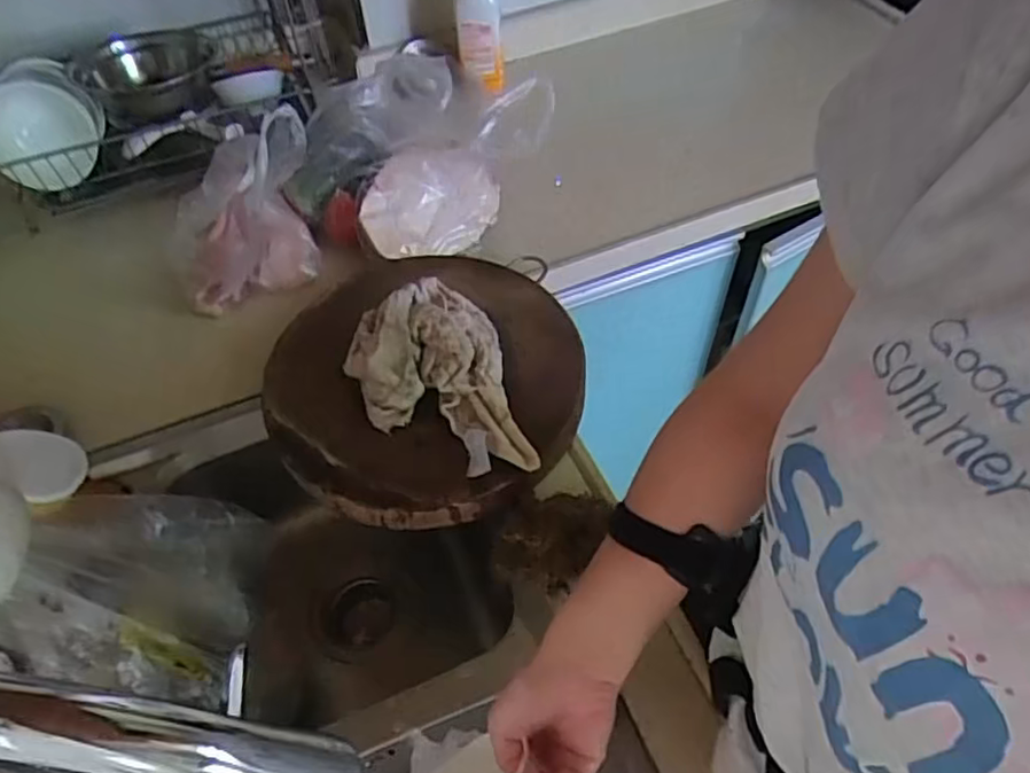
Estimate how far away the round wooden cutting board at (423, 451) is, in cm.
69.2
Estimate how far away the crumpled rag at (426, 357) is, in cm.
64.7
